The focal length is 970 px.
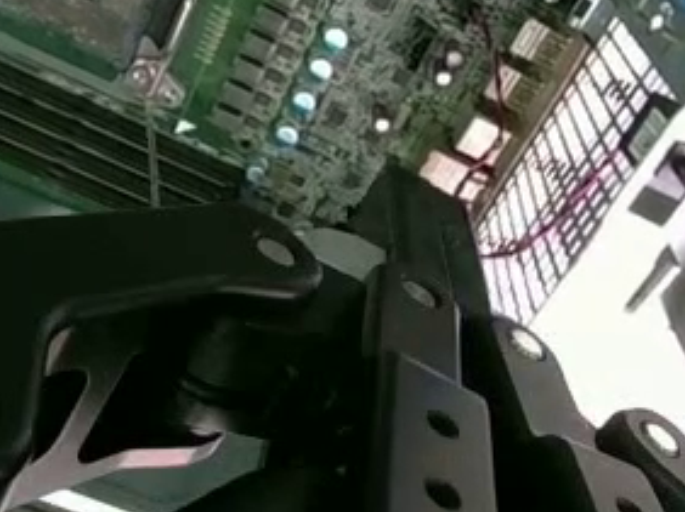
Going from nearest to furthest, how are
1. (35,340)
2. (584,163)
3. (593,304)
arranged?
(35,340) → (593,304) → (584,163)

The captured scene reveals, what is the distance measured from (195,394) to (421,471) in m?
0.034

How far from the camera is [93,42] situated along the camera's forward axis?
1.143ft

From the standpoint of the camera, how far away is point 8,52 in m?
0.352

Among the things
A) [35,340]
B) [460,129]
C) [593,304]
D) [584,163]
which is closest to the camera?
[35,340]

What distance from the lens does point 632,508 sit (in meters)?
0.094

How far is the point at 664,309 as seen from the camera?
1.373 feet

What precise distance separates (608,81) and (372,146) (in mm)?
107

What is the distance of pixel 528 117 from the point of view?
33.4 centimetres

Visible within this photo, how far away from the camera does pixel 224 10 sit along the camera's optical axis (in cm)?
34.4

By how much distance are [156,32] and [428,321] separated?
26.1 centimetres

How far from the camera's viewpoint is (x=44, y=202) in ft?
1.263

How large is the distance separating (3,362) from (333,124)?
11.51 inches

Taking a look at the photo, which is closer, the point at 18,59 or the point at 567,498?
the point at 567,498

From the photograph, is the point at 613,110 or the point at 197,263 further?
the point at 613,110

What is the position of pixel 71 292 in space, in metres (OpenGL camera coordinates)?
(-0.025, -0.003, -0.090)

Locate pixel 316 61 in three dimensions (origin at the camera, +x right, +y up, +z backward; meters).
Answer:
(-0.009, 0.068, -0.344)

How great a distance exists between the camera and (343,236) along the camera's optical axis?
0.451ft

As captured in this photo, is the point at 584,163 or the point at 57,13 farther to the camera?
the point at 57,13

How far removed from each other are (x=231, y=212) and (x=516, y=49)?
236mm

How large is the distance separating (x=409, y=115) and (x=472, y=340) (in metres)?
0.244

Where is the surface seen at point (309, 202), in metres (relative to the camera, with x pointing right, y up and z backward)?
(-0.013, 0.021, -0.381)

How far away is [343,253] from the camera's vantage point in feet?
0.434
